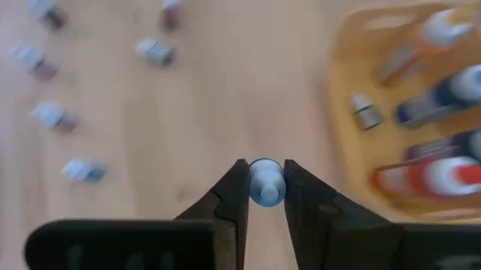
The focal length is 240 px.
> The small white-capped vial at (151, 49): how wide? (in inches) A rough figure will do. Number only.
1
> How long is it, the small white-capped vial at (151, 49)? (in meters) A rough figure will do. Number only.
0.05
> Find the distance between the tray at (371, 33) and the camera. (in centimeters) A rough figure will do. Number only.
27
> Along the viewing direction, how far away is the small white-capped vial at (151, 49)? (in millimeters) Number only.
296
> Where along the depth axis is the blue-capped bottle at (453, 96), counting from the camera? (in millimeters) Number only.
214
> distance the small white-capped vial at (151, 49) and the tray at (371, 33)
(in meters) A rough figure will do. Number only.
0.26
